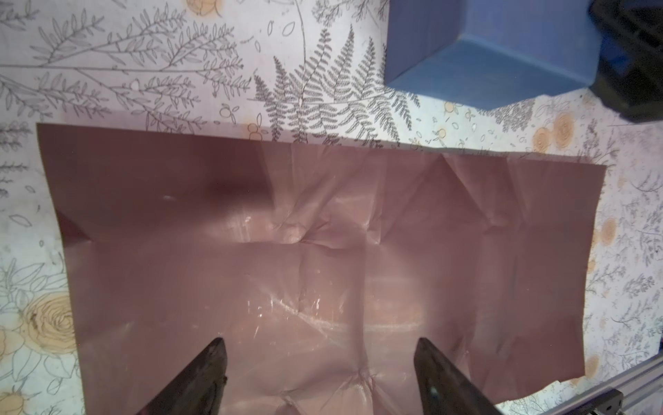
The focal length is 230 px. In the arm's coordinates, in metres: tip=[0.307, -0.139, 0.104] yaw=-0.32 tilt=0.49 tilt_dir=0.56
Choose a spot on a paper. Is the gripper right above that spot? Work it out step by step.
Paper: pixel (287, 251)
Going straight down, the gripper lands at: (280, 275)
Gap right in the image ≈ 0.006 m
Gap up in the image ≈ 0.018 m
Image right, in the arm's axes = (cos(yaw), sin(yaw)) = (cos(-0.32), sin(-0.32)) = (0.949, -0.315)
Image up, in the arm's axes = (-sin(yaw), cos(yaw)) = (0.315, 0.949)
Move = gap right × image right + gap up × image up = 0.006 × (0.949, -0.315) + 0.018 × (0.315, 0.949) = (0.011, 0.015) m
New position = tip + move = (0.307, -0.139) + (0.011, 0.015) = (0.318, -0.124) m
Distance to move = √(0.011² + 0.015²) = 0.019 m
Lined up (within 0.02 m)? 0.019 < 0.02, so yes
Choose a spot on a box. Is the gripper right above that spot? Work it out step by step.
Box: pixel (484, 47)
Going straight down, the gripper lands at: (280, 275)
Gap right in the image ≈ 0.106 m
Gap up in the image ≈ 0.138 m
Image right, in the arm's axes = (cos(yaw), sin(yaw)) = (cos(-0.32), sin(-0.32)) = (0.949, -0.315)
Image up, in the arm's axes = (-sin(yaw), cos(yaw)) = (0.315, 0.949)
Move = gap right × image right + gap up × image up = 0.106 × (0.949, -0.315) + 0.138 × (0.315, 0.949) = (0.144, 0.098) m
New position = tip + move = (0.307, -0.139) + (0.144, 0.098) = (0.451, -0.041) m
Distance to move = √(0.144² + 0.098²) = 0.174 m
Lined up (within 0.02 m)? 0.174 ≥ 0.02, so no
